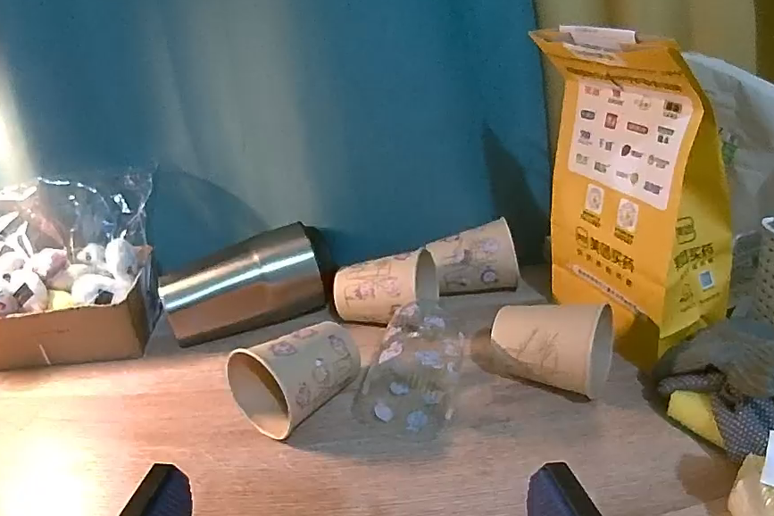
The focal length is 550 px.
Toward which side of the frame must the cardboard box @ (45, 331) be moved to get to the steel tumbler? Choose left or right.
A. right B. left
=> A. right
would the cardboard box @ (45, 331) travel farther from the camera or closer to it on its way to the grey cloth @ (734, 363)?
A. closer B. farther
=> A. closer
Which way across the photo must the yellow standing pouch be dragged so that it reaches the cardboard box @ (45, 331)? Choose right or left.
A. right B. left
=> B. left
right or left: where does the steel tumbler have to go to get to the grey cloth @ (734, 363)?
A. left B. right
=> B. right
